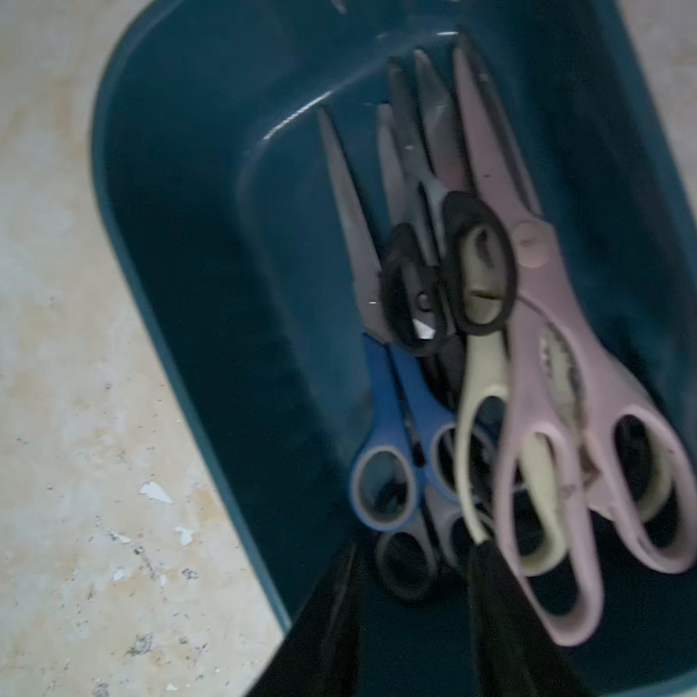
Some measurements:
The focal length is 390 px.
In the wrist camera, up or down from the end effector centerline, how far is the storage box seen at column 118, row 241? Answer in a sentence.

The up/down move of the end effector in its own frame that lines it up with the storage box seen at column 118, row 241 is 5.8 centimetres up.

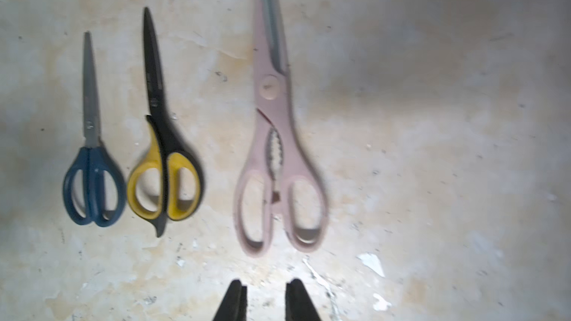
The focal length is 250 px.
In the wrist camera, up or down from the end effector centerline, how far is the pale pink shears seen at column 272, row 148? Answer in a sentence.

The up/down move of the end effector in its own frame that lines it up with the pale pink shears seen at column 272, row 148 is 0.3 centimetres up.

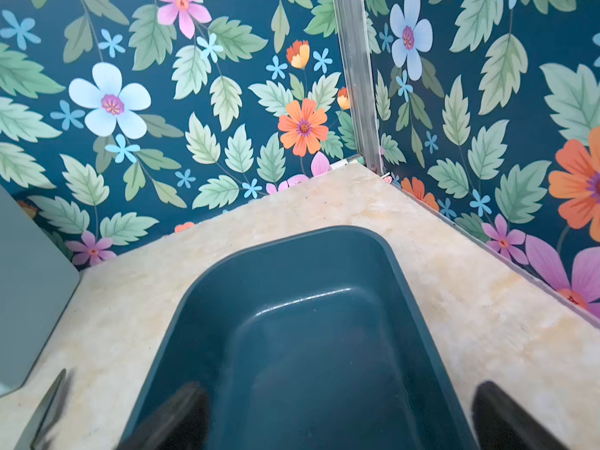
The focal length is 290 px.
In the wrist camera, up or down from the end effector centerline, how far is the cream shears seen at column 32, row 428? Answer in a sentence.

The up/down move of the end effector in its own frame that lines it up with the cream shears seen at column 32, row 428 is 14.7 centimetres down.

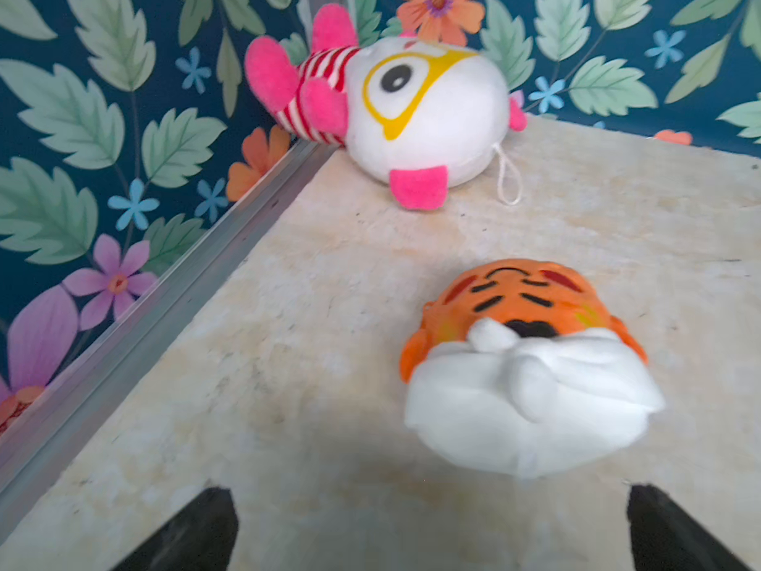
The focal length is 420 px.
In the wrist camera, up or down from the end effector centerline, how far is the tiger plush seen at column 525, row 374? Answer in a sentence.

The up/down move of the end effector in its own frame that lines it up with the tiger plush seen at column 525, row 374 is 0.1 centimetres up.

